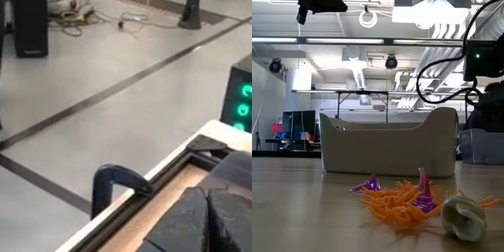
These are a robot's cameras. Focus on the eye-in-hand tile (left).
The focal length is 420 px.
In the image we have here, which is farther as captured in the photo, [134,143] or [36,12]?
[36,12]

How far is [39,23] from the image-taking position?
3.287 metres

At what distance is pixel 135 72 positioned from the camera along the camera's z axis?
3.312 metres

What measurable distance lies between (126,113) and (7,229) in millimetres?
1182

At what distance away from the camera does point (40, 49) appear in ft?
11.178

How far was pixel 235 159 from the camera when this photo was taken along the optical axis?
0.688 metres

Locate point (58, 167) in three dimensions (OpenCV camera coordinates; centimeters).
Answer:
(-33.7, 21.4, 216.5)

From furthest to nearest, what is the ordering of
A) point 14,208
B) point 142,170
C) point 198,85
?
1. point 198,85
2. point 142,170
3. point 14,208

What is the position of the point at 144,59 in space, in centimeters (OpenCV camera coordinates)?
(16.5, -55.8, 354.3)

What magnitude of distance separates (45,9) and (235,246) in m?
3.344

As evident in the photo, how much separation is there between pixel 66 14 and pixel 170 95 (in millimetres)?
1798

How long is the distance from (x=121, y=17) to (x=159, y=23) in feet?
1.440

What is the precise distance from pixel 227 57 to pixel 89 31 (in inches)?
51.99

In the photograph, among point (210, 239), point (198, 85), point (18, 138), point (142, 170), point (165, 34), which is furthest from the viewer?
point (165, 34)

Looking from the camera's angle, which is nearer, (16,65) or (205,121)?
(205,121)

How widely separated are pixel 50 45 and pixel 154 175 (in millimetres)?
3141

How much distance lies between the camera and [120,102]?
112.36 inches

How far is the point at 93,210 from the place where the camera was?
70.5 cm

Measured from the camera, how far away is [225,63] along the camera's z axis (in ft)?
11.940

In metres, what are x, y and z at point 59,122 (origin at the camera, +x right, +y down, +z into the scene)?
(-0.390, -0.018, 2.561)

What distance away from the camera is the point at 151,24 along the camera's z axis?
4367 millimetres

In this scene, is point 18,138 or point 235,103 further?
point 18,138

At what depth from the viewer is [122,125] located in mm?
2575
